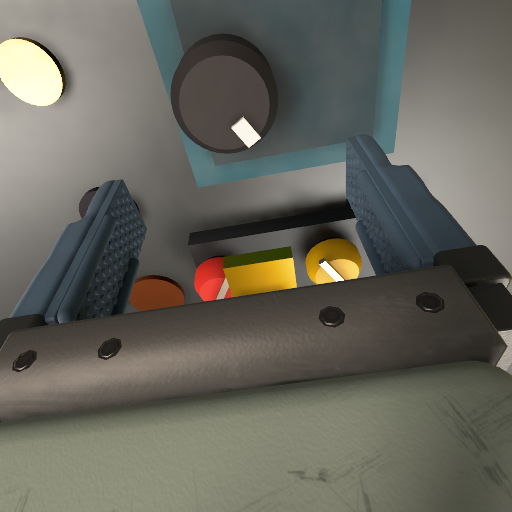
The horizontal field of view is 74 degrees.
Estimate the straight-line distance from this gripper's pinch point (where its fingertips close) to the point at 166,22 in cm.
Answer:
13.0

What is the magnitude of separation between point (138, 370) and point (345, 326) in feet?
0.125

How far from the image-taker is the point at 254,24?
0.199 m

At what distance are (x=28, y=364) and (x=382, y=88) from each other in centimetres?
25.5

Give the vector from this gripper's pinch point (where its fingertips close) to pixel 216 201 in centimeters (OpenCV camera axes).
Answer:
(-3.8, -3.3, 24.4)

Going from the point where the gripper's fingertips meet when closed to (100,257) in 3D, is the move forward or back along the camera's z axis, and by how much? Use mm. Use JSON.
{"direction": "back", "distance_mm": 39}

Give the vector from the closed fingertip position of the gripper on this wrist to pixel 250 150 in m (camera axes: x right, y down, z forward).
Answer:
(0.004, -0.048, 0.101)

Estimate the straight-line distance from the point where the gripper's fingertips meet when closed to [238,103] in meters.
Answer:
0.080

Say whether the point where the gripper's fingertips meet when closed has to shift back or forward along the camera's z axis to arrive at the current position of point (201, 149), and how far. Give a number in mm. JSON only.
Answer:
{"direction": "forward", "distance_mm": 107}

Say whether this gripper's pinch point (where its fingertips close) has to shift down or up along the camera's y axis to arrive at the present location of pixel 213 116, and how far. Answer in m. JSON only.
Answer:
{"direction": "up", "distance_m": 0.055}

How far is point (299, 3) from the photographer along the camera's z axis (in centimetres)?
19.3

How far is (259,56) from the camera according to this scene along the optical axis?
191 millimetres

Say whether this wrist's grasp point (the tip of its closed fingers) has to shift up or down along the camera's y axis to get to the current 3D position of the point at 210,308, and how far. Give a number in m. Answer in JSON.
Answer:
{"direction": "down", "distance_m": 0.042}

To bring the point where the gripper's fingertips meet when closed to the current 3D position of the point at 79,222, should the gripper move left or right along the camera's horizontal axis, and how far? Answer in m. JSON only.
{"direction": "left", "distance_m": 0.056}

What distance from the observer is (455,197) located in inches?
16.00

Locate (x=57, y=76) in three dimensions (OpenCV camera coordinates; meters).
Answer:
(-0.172, -0.156, 0.292)

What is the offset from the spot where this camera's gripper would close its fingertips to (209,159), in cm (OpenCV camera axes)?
(-2.8, -4.5, 11.3)

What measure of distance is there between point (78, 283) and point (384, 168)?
0.340ft

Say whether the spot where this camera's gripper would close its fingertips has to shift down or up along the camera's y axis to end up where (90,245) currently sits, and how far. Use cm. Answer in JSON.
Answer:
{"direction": "down", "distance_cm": 2.7}

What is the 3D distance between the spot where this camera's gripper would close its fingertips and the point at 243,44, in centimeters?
9.6
